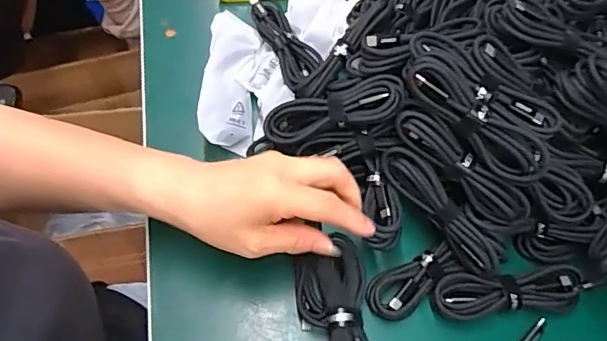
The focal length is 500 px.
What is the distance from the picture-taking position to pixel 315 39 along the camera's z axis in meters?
0.476

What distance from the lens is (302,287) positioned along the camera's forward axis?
0.376 m

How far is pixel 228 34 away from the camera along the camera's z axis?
473 millimetres

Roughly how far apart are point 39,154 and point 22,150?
13 mm

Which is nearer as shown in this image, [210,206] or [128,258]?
[210,206]

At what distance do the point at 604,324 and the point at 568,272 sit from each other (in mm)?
46

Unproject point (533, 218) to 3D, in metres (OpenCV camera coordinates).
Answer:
(0.171, 0.035, 0.371)

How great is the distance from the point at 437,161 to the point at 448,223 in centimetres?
4.7

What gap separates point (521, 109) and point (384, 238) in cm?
13.0

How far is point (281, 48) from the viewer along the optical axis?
45.9 centimetres

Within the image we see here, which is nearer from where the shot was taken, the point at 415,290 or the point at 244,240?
the point at 244,240

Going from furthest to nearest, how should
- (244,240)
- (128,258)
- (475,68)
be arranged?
(128,258) → (475,68) → (244,240)

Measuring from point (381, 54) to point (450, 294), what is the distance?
0.618ft

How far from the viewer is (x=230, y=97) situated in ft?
1.438

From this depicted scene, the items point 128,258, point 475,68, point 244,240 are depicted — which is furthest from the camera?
point 128,258

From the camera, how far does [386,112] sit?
36.9 cm

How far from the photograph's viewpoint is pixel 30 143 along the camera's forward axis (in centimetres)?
36.4

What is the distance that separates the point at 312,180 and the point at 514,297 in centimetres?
17.5

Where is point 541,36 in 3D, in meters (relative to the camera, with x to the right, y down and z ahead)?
(0.179, -0.101, 0.377)

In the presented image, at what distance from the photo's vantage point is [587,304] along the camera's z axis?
37.6cm

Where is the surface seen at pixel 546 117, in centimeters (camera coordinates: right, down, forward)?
(16.8, -3.6, 34.4)

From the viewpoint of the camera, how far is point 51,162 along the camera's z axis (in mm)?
356
